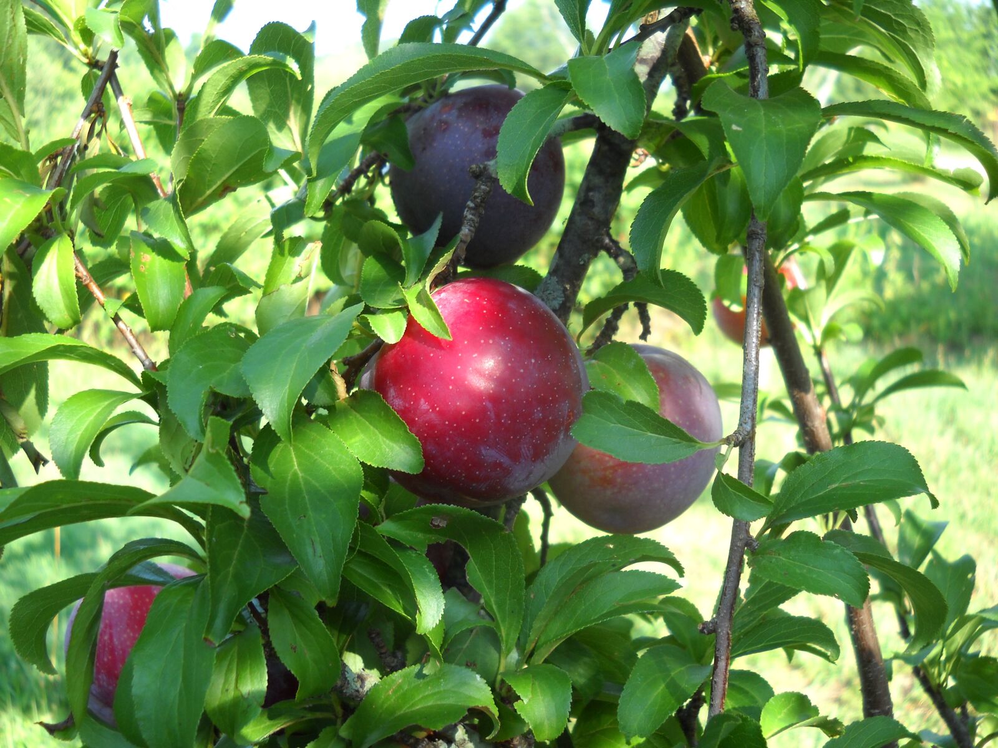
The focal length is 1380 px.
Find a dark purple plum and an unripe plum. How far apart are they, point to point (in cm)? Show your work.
Dark purple plum: pixel (452, 182), depth: about 36.9 cm
Unripe plum: pixel (484, 394), depth: about 32.5 cm
Difference across the image: about 5.7 cm
Depth difference = 36.9 - 32.5 = 4.4 cm
Straight-line distance = sqrt(difference across the image^2 + depth difference^2) = sqrt(5.7^2 + 4.4^2) = 7.2 cm
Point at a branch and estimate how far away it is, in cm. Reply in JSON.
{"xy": [823, 441], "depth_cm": 47.2}
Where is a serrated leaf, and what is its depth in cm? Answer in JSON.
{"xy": [402, 77], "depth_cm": 32.0}
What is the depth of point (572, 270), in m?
0.374
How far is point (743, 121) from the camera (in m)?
0.297
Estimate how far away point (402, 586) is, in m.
0.316
